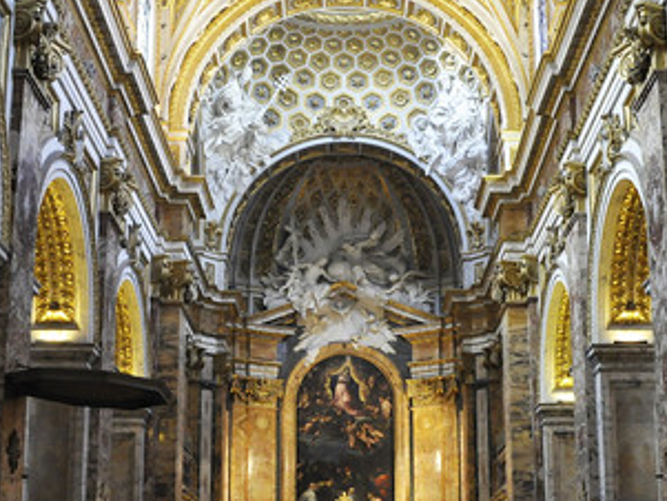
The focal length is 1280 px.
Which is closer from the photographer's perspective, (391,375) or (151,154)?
(151,154)

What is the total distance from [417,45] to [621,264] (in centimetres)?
1395

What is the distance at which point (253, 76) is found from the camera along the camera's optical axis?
99.2 feet

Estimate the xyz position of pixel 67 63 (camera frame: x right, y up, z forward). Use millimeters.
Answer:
(-3361, 2361, 16450)

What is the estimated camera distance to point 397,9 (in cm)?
2782

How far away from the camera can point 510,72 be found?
25.9 metres

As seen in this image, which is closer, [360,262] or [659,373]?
[659,373]

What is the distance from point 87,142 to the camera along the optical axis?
17682 mm

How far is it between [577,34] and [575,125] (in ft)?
5.15

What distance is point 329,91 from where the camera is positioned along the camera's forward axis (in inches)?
1214

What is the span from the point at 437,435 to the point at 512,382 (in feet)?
20.9

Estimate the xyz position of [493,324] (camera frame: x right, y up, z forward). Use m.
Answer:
(3.51, -1.63, 28.18)

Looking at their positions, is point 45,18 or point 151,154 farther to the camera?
point 151,154

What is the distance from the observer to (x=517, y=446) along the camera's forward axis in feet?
77.4

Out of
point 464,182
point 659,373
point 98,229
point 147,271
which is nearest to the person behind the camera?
point 659,373

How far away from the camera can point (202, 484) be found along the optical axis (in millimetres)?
27184

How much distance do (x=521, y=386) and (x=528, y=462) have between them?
1413 millimetres

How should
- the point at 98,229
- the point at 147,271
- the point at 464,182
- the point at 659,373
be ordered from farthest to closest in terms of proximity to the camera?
the point at 464,182, the point at 147,271, the point at 98,229, the point at 659,373

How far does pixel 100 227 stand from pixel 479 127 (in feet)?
44.9

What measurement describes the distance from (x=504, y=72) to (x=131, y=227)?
30.0 feet

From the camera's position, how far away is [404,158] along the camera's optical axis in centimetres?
3066

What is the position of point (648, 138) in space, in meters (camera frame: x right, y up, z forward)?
(3.44, 1.22, 14.11)

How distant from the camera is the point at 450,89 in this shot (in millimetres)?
30265
